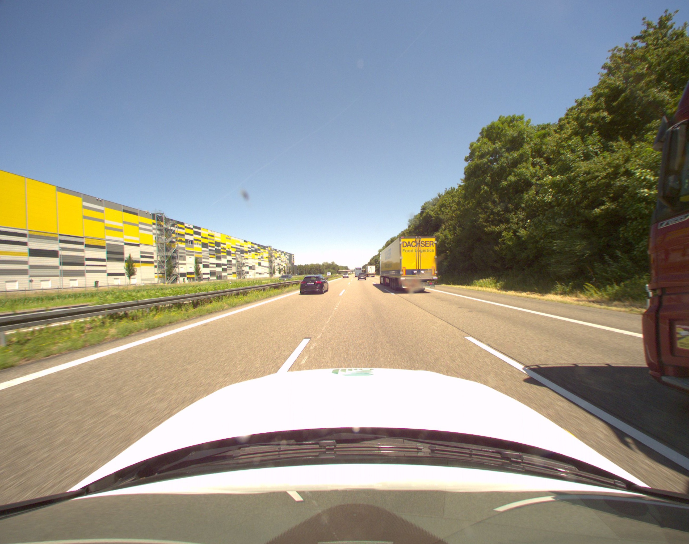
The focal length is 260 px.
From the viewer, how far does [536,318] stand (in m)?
7.94

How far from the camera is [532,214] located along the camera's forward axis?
2256 centimetres

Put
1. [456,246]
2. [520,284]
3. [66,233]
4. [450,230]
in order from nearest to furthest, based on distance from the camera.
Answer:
[520,284], [456,246], [450,230], [66,233]

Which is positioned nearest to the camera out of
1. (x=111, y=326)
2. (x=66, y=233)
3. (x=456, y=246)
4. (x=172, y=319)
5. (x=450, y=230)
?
(x=111, y=326)

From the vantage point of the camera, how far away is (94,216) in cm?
7968

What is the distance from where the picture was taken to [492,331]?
6.38m

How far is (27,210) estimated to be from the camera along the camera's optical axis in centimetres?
6349

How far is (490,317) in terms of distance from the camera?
27.0 feet

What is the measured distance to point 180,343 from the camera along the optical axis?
19.2 feet

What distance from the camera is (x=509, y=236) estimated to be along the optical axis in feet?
74.6

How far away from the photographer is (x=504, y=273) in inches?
956

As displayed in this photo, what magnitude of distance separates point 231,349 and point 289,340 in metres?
1.20

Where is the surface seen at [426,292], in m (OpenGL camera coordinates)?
(5.53, -1.57, -18.46)

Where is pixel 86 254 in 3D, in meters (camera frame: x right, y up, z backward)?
(-78.30, 4.79, -76.91)

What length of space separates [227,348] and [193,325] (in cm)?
340

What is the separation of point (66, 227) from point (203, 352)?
102093 mm

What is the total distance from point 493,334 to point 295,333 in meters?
4.81

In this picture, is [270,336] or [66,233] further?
[66,233]

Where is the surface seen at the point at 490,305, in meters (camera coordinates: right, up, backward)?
(6.15, -1.49, -11.22)

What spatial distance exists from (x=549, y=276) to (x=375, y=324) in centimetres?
1669

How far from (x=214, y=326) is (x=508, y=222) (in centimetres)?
2527

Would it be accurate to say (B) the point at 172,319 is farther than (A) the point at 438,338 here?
Yes

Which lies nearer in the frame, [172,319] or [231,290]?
[172,319]
